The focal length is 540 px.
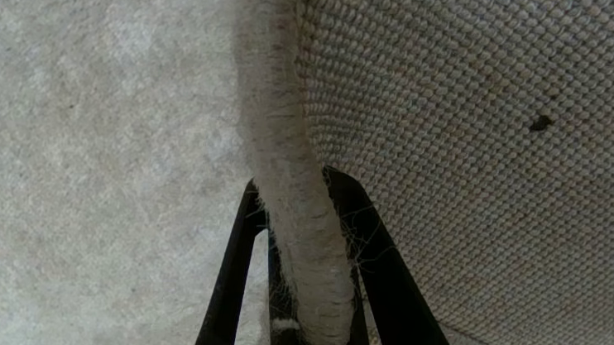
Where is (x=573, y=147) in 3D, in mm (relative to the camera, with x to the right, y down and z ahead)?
(108, -10, 230)

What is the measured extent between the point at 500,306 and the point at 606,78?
0.106 meters

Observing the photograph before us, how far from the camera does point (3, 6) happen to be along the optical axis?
0.745ft

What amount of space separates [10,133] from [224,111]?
4.21 inches

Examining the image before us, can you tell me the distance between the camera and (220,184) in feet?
0.922

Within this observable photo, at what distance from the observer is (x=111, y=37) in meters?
0.239

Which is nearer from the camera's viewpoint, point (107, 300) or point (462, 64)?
point (462, 64)

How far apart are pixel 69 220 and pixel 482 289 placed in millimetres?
213

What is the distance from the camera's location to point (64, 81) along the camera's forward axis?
0.246 m

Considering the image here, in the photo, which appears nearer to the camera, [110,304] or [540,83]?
[540,83]

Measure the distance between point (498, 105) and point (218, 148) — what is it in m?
0.130

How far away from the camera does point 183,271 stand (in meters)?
0.306

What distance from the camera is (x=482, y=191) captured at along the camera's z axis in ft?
0.759

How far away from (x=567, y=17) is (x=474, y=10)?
1.45 inches

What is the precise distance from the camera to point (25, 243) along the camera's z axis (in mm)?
285

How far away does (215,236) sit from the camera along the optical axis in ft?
0.969

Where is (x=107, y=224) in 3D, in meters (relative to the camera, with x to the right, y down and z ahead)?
(-0.109, 0.028, 0.285)

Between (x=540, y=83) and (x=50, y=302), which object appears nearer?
(x=540, y=83)

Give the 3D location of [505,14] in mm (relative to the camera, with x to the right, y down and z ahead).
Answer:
(70, -56, 203)

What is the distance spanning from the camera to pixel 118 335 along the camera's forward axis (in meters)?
0.324

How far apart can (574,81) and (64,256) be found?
0.264 meters
